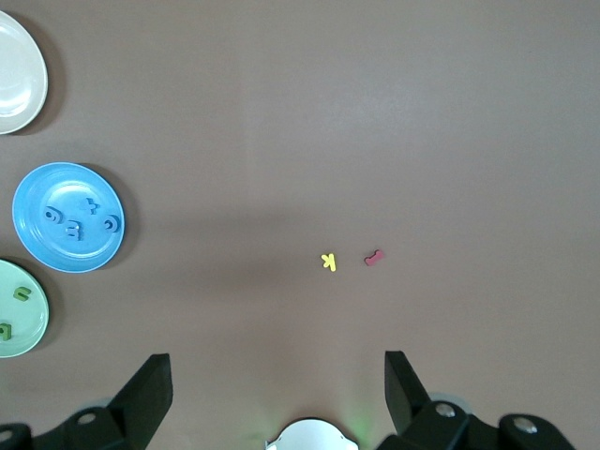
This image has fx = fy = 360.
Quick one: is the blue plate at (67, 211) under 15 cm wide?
no
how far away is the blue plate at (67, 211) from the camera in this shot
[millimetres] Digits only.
647
